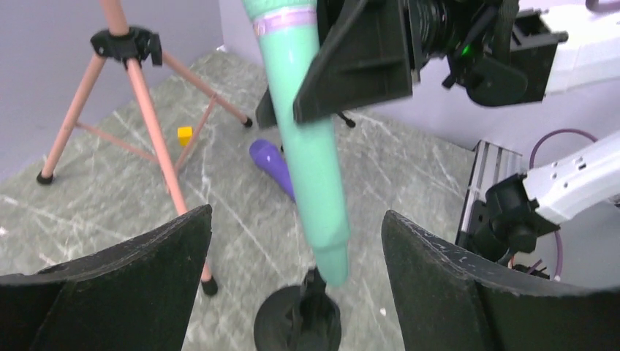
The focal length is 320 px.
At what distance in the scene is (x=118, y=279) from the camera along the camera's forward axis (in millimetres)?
77

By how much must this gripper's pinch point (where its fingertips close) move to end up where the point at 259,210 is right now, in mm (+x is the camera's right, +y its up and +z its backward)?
(-77, -38, -384)

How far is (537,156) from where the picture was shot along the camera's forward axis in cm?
67.8

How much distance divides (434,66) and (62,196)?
0.723 meters

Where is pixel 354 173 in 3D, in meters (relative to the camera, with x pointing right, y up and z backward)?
(0.087, 0.008, -0.611)

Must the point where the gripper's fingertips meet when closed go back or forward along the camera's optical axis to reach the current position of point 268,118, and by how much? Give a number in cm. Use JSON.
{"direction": "forward", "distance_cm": 4.3}

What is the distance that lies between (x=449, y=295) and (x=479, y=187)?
621mm

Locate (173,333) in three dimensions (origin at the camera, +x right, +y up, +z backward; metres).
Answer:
(-0.047, -0.054, -0.109)

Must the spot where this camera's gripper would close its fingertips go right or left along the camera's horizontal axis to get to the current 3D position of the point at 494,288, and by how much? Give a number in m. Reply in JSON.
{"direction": "right", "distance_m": 0.043}

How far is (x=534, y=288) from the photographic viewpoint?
5.9cm

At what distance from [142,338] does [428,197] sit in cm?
57.2

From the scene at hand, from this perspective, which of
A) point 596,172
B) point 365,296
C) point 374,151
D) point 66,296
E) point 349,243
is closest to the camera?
point 66,296

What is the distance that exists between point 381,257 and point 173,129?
46.7cm

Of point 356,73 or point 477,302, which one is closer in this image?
point 477,302

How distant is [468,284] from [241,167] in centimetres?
54.5

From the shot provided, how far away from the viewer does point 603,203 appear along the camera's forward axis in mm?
630

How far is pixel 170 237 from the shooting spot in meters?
0.106

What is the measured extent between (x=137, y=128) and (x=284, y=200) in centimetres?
33.7

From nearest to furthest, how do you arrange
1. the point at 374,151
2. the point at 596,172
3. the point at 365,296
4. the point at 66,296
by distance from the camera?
the point at 66,296, the point at 596,172, the point at 365,296, the point at 374,151

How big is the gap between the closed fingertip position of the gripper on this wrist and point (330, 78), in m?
0.078

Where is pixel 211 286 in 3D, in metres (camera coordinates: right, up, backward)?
(-0.132, -0.147, -0.425)

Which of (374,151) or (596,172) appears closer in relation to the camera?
(596,172)

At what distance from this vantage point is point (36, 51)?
489 mm

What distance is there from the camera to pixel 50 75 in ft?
1.710

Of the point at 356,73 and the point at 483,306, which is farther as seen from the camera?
the point at 356,73

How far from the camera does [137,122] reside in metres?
0.635

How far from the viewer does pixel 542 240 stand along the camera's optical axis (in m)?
0.553
